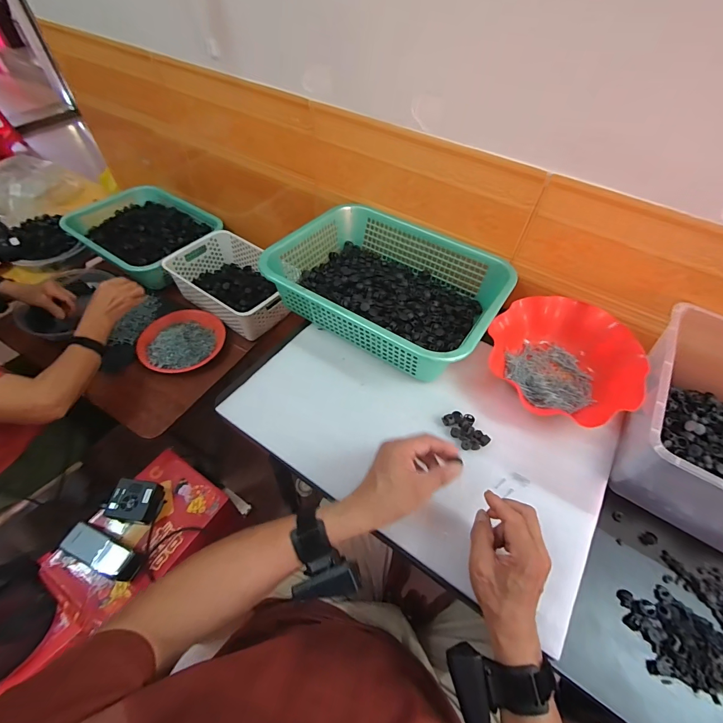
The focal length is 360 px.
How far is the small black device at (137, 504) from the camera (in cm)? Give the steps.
Endpoints: (106, 503), (163, 503)
Physical span ≈ 11.2 cm
Apparent span = 163 - 106 = 57 px
Distance from the camera = focal length · physical span / apparent span = 360 · 11.2 / 57 = 70.7 cm
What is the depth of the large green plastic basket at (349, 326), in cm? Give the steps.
Endpoints: (272, 244), (473, 351)
Physical span ≈ 41.3 cm
Apparent span = √((473 - 272)² + (351 - 244)²) = 228 px
Distance from the camera = focal length · physical span / apparent span = 360 · 41.3 / 228 = 65.2 cm
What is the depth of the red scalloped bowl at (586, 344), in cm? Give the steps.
Endpoints: (488, 362), (648, 362)
Physical span ≈ 25.4 cm
Apparent span = 648 - 488 = 160 px
Distance from the camera = focal length · physical span / apparent span = 360 · 25.4 / 160 = 57.1 cm
